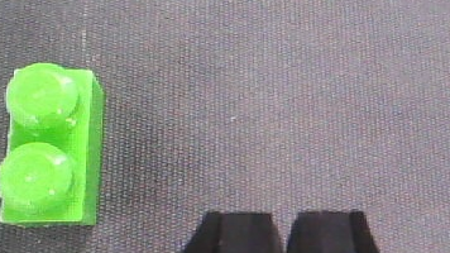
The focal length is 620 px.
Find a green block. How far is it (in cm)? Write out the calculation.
Position in the image: (48, 178)
Endpoints: (45, 224), (56, 64)
Apparent span = sqrt((56 - 45)^2 + (224 - 64)^2) = 160 px
Real span ≈ 6.3 cm
Distance = focal length * real span / apparent span = 620 * 6.3 / 160 = 24.4 cm
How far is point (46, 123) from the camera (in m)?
0.246
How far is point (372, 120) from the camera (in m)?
0.311
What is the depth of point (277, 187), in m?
0.296
